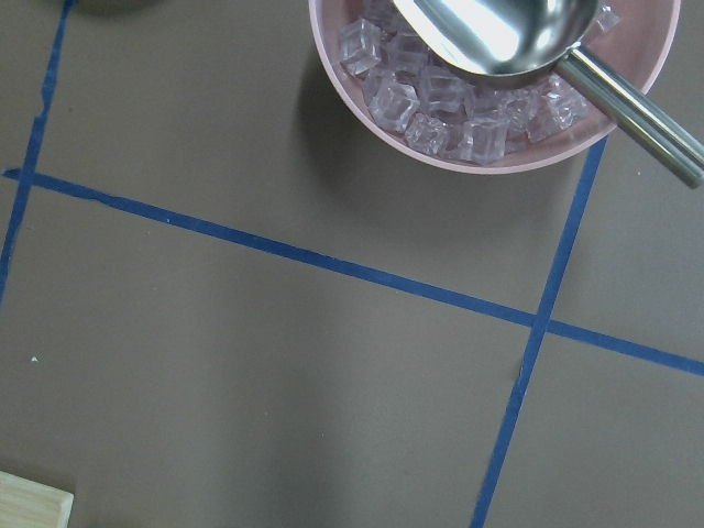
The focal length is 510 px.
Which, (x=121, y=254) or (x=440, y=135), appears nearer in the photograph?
(x=440, y=135)

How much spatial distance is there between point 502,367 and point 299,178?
0.207m

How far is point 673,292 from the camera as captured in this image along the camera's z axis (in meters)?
0.375

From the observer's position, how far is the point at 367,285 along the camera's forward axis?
38.1 centimetres

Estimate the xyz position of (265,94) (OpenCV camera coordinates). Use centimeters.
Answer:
(-6.5, -12.4, 37.5)

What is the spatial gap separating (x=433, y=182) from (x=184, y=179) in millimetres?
186

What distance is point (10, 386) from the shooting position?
394mm

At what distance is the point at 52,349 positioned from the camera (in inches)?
15.42

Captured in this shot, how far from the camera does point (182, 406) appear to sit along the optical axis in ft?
1.284

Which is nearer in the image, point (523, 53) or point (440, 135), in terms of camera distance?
point (523, 53)

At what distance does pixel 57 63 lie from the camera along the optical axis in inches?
14.92

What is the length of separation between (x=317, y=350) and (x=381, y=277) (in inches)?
2.89

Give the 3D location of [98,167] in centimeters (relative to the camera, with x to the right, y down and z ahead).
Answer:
(-19.2, -7.1, 38.2)

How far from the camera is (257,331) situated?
0.386 metres

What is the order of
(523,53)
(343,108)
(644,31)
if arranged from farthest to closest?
(343,108)
(644,31)
(523,53)

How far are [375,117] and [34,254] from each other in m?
0.280

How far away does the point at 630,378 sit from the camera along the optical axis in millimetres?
379

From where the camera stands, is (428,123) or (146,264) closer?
(428,123)

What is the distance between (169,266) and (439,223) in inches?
8.08

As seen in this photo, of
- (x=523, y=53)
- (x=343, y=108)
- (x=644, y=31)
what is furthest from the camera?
(x=343, y=108)

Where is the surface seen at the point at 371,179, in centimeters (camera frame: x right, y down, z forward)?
(1.3, -6.1, 37.6)

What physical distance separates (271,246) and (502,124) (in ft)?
0.600

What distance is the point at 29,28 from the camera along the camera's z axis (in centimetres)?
37.8
